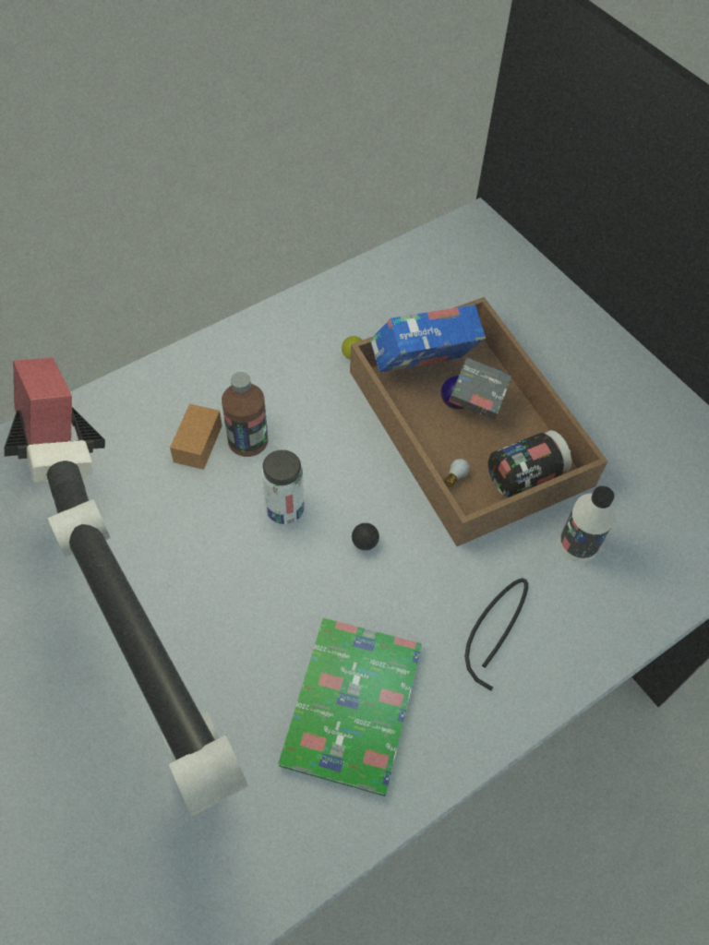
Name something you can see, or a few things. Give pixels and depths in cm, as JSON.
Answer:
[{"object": "box", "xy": [42, 400], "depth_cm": 128.1}, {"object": "bulb", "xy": [457, 472], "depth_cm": 143.0}]

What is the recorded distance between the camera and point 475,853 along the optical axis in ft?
6.62

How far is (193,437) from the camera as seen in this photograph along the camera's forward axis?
4.694 ft

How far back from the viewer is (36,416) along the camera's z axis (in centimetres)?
129.2

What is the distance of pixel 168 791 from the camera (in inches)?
46.52

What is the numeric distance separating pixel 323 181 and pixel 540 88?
1.78 m

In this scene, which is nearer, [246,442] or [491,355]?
[246,442]

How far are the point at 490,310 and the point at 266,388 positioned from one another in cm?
41.2

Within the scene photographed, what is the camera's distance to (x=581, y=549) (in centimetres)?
134.7

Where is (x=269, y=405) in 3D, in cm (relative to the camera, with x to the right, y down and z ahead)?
(-14.5, -11.4, 152.5)

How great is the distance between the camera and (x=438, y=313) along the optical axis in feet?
4.79

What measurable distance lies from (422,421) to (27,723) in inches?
30.04

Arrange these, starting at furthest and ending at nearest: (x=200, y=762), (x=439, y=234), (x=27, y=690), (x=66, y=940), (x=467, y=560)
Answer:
1. (x=439, y=234)
2. (x=467, y=560)
3. (x=27, y=690)
4. (x=66, y=940)
5. (x=200, y=762)

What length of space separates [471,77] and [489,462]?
8.716 ft

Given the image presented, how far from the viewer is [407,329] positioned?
56.41 inches

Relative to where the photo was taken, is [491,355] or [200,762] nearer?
[200,762]

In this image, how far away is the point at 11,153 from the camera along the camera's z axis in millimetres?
3241

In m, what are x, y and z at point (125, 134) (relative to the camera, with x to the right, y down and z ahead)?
(-0.849, -1.252, 3.318)
